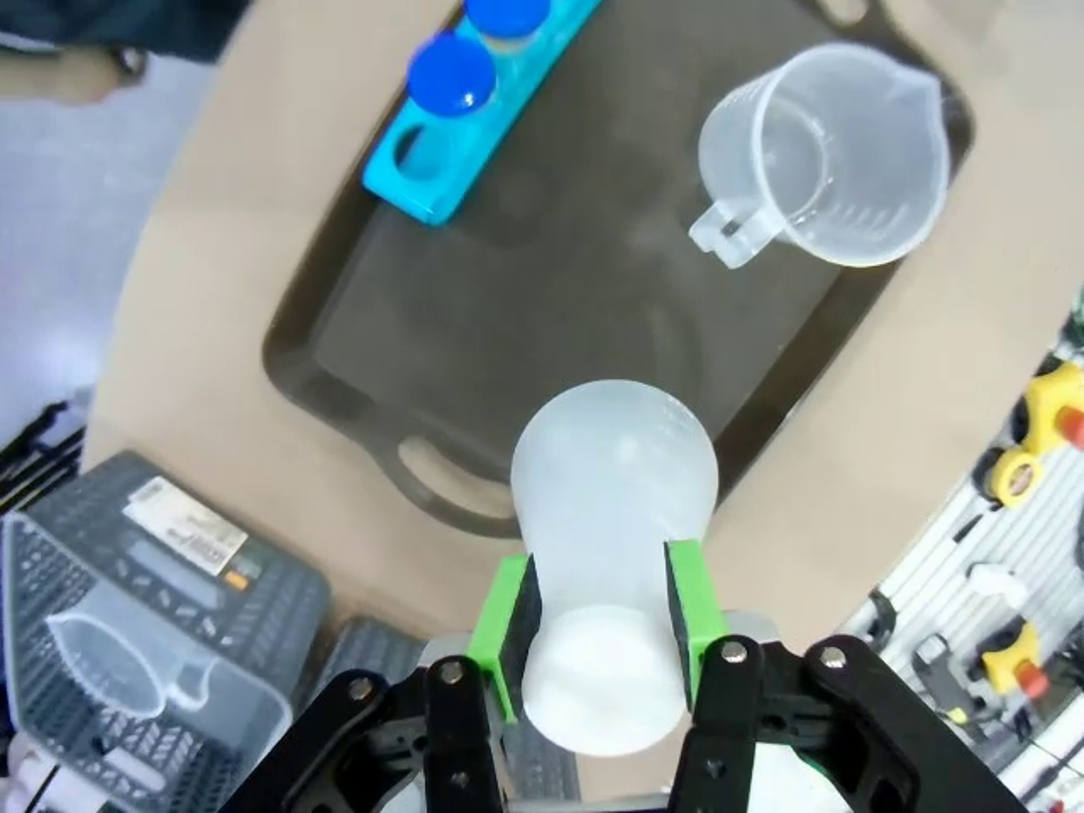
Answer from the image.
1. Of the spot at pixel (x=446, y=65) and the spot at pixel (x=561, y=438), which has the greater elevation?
The spot at pixel (x=561, y=438).
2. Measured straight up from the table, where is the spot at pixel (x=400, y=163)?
56 mm.
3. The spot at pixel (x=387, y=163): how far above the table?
61 mm.
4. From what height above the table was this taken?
357 mm.
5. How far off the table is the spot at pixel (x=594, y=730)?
267 mm.
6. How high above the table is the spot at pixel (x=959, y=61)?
0 mm.
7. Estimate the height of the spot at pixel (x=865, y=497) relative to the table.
0 mm.
